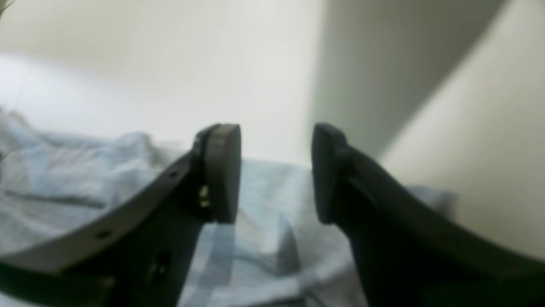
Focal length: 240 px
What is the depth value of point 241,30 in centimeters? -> 25.4 centimeters
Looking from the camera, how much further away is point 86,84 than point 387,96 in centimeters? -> 9.4 centimeters
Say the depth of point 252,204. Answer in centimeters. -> 21.4 centimeters
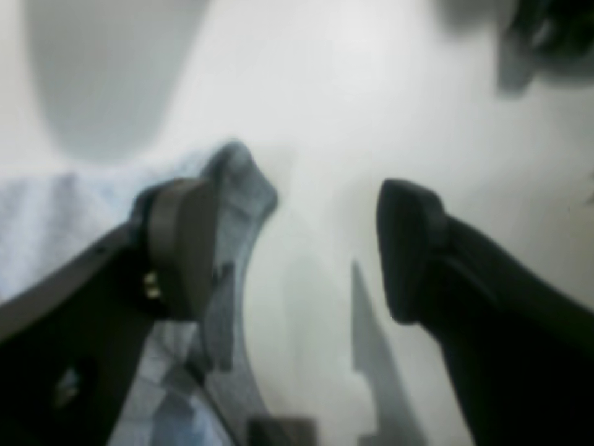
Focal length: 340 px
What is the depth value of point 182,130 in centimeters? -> 17.2 centimeters
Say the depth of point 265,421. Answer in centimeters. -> 16.4 centimeters
